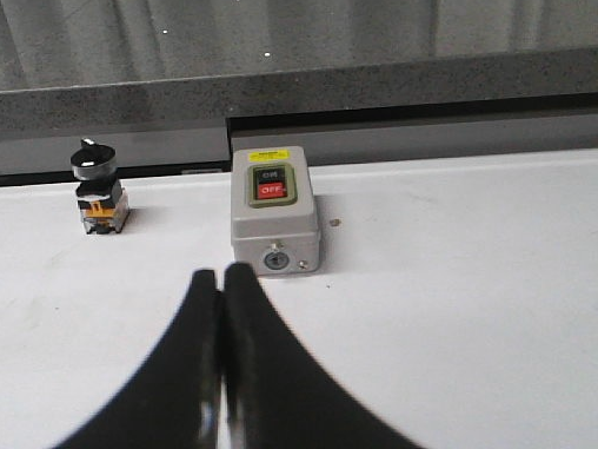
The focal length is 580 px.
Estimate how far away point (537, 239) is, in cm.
40.1
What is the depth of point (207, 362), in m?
0.078
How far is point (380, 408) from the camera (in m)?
0.297
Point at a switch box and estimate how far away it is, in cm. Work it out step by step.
Pixel: (274, 216)
Endpoints: (232, 214), (314, 208)
Apparent size = sqrt((314 - 232)^2 + (214 - 208)^2) = 82 px
Real size ≈ 5.4 cm
Depth = focal length * real size / apparent size = 580 * 5.4 / 82 = 38.2 cm
